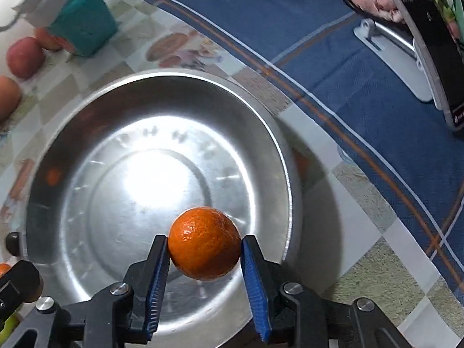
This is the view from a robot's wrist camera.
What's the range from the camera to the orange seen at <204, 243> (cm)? Approx. 10.6 centimeters.
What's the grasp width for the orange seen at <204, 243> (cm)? Approx. 3.3 centimeters.
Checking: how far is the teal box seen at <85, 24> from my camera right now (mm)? Approx. 247 millimeters.
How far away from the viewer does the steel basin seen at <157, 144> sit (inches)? Approx. 8.1 inches.
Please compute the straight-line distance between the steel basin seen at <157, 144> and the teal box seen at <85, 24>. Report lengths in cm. Approx. 20.8 centimeters.
